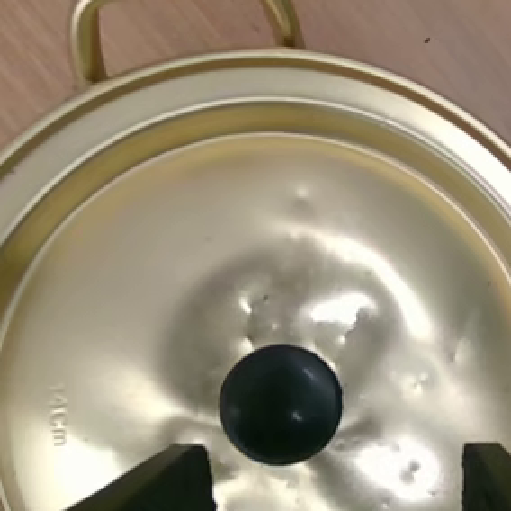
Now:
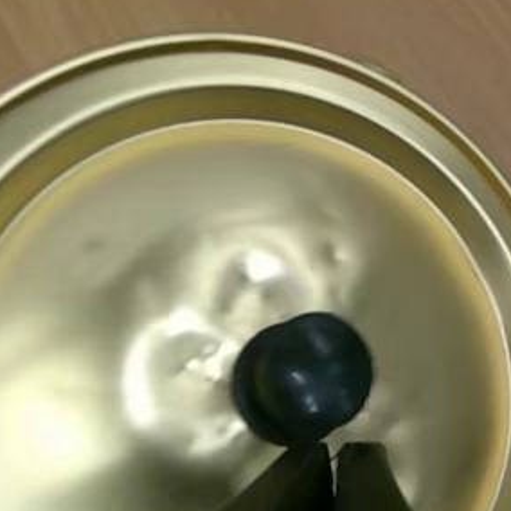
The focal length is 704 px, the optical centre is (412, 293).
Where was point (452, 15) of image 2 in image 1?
out of view
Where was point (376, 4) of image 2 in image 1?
out of view
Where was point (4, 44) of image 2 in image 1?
out of view
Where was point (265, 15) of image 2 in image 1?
out of view
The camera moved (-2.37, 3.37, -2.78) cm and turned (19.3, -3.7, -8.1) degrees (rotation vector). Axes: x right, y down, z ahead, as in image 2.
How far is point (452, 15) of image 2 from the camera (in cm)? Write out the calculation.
Match in image 1: out of view, so can't triangulate
Depth ≈ 34.0 cm
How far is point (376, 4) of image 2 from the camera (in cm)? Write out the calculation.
Match in image 1: out of view, so can't triangulate
Depth ≈ 33.5 cm
